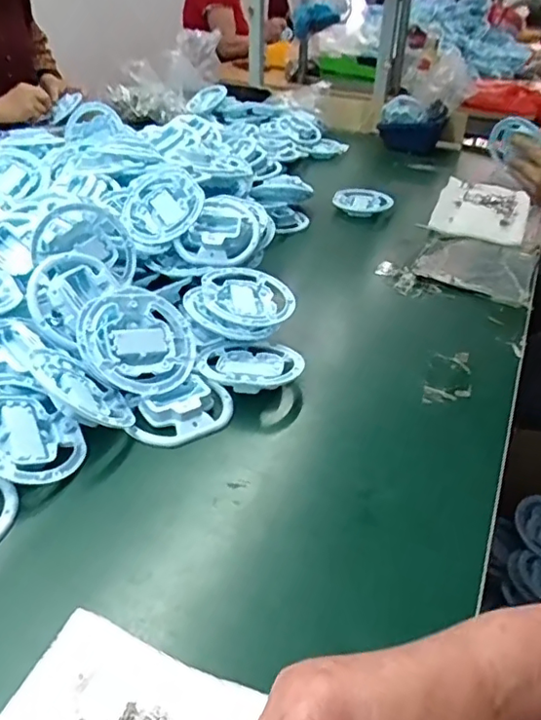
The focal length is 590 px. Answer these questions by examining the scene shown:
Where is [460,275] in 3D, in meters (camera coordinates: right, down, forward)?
(0.260, -0.116, 0.801)

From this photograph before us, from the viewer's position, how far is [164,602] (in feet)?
1.27

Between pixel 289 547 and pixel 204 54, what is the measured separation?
1523mm

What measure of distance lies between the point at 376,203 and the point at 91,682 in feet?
2.75

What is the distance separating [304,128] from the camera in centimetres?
130.6

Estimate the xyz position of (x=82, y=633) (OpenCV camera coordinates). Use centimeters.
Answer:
(-11.6, 16.8, 35.9)

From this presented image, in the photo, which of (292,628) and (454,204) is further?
(454,204)

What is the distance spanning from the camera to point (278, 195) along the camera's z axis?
0.96 meters

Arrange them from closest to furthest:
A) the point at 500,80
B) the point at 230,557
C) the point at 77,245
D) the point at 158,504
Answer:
1. the point at 230,557
2. the point at 158,504
3. the point at 77,245
4. the point at 500,80

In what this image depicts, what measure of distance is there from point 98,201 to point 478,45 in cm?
148.6

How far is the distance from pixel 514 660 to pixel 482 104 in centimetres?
144.1

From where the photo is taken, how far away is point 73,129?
3.108 feet

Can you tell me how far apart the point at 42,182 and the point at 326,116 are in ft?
2.52

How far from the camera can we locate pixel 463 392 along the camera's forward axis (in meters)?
0.60

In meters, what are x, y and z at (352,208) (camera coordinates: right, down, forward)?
(0.140, -0.258, 1.004)

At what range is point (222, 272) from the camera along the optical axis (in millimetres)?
681

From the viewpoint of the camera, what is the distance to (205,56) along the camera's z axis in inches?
62.82

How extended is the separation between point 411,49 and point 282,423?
142.6 centimetres

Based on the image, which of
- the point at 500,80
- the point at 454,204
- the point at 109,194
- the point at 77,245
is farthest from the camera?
the point at 500,80

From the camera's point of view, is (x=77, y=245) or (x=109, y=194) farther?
(x=109, y=194)

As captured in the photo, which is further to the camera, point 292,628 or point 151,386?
point 151,386

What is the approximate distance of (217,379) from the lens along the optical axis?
569mm

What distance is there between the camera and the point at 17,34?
4.773ft
